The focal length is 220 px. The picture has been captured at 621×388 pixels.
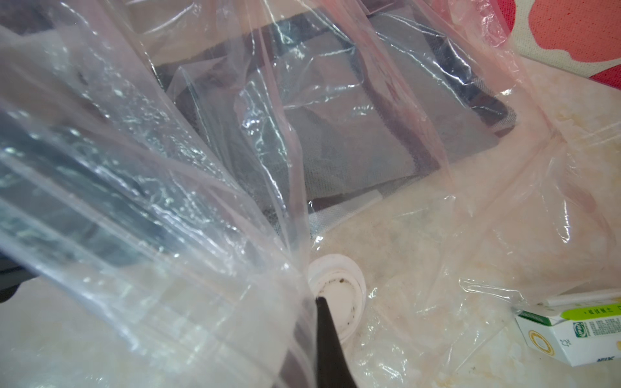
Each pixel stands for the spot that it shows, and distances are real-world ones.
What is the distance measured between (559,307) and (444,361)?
127mm

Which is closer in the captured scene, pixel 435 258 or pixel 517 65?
pixel 435 258

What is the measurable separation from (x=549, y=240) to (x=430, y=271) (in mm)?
168

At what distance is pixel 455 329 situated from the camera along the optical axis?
0.250 meters

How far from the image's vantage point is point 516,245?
0.900ft

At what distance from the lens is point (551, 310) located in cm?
22.7

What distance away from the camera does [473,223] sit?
271 mm

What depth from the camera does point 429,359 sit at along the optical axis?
24.2cm

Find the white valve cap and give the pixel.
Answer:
(339,289)

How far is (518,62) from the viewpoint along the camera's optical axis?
0.342 meters

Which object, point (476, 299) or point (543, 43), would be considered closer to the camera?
point (476, 299)

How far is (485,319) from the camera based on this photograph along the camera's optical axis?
254 mm

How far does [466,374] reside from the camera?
240 millimetres

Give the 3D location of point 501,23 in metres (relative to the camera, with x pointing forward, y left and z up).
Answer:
(0.344, -0.303, 0.245)

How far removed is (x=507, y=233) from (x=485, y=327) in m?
0.110

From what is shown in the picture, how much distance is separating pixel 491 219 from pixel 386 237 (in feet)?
0.462

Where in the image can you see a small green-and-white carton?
(571, 336)

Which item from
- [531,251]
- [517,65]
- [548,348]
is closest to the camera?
[548,348]

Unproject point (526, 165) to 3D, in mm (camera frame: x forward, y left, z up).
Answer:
(291, -290, 29)
